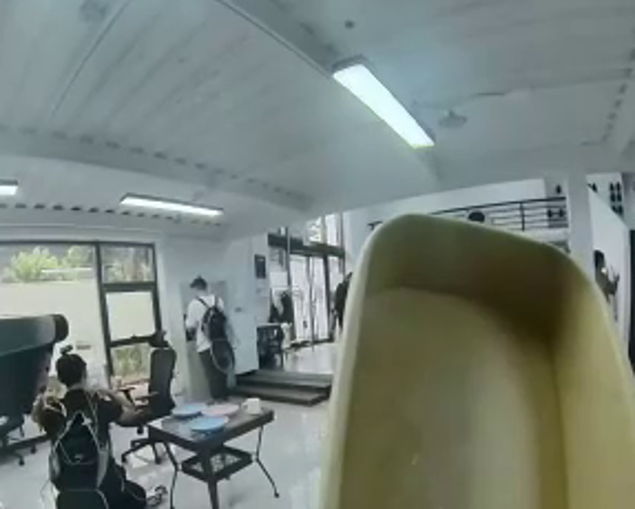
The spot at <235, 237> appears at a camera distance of five hundred thirty-nine centimetres.
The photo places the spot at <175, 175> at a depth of three hundred twenty centimetres.
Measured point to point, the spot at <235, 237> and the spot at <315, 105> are three hundred fifteen centimetres apart.
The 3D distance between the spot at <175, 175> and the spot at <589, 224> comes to four hundred centimetres.
